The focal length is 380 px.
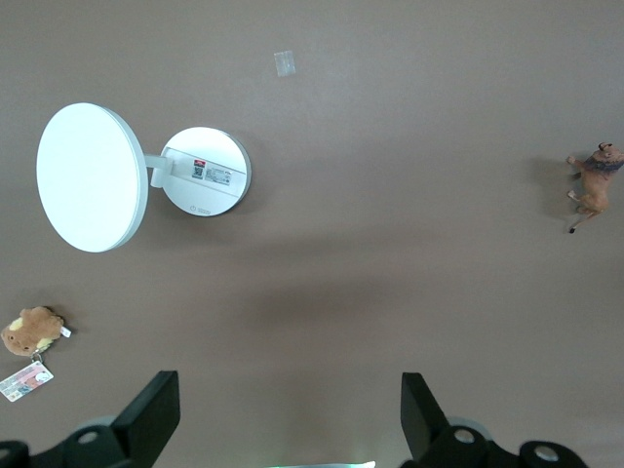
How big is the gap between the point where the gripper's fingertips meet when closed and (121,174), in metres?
0.207

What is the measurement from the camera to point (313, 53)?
19.56 inches

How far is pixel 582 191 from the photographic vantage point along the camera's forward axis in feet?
1.776

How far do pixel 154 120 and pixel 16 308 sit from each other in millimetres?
363

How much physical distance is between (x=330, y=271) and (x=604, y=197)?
383 mm

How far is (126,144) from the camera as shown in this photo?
0.273 meters

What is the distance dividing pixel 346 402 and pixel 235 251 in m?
0.305

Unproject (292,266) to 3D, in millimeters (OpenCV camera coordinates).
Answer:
(-34, 42, 562)

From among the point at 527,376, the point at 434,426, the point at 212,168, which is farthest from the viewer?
the point at 527,376

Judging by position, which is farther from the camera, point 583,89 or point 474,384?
point 474,384

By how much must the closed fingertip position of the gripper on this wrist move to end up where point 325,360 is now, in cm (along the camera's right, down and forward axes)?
(2.6, 13.0, 43.1)

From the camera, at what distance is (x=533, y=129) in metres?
0.522

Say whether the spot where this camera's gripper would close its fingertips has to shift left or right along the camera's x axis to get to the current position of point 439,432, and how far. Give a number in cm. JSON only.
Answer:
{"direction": "right", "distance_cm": 4.7}

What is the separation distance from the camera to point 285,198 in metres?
0.539

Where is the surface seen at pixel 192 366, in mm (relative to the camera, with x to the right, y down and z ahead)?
(-194, 203, 596)

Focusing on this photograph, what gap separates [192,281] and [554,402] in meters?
0.616

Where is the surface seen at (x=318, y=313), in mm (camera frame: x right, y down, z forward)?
(5, 115, 578)

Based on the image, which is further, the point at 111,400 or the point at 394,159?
the point at 111,400

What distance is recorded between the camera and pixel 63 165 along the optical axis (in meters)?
0.300

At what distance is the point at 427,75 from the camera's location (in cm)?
50.5

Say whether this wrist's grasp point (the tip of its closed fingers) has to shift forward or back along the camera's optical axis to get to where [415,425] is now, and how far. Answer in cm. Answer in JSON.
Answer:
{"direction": "back", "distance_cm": 3.8}

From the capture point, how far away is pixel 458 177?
21.08 inches

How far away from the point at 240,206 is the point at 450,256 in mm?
318

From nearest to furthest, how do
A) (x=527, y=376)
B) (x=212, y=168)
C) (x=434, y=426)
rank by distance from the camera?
(x=434, y=426)
(x=212, y=168)
(x=527, y=376)

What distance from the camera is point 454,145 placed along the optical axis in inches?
20.70

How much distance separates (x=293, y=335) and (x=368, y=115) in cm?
34.3

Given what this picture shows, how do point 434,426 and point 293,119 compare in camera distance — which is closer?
point 434,426
